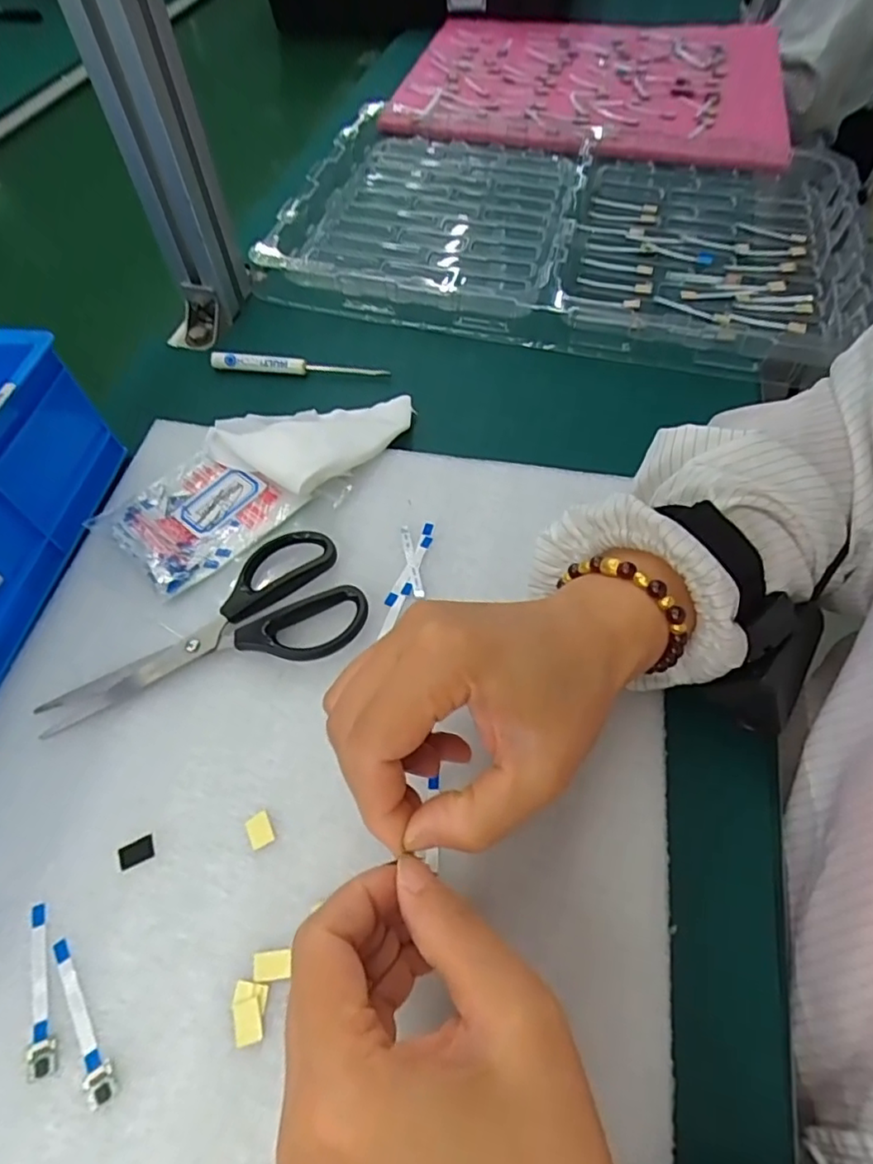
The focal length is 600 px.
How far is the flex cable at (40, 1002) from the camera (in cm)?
23.3
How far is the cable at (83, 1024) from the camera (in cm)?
22.7
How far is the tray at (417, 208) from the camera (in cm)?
55.0
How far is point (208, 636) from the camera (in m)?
0.308
